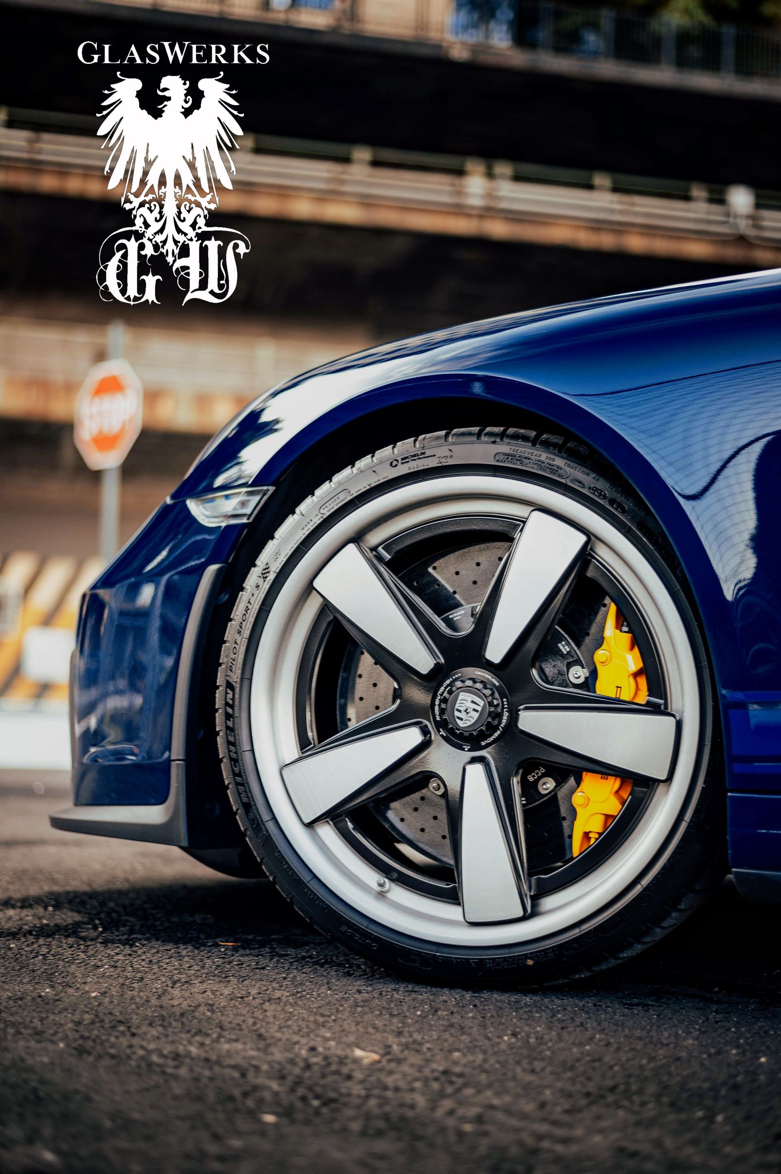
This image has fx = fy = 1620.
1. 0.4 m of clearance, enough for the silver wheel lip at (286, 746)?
No.
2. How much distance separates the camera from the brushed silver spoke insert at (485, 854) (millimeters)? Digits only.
1921
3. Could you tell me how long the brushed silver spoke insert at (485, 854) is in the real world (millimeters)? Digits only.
190
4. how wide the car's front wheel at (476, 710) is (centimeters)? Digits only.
68.1
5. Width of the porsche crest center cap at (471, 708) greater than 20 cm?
No.
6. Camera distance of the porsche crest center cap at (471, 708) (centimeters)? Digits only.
196.2
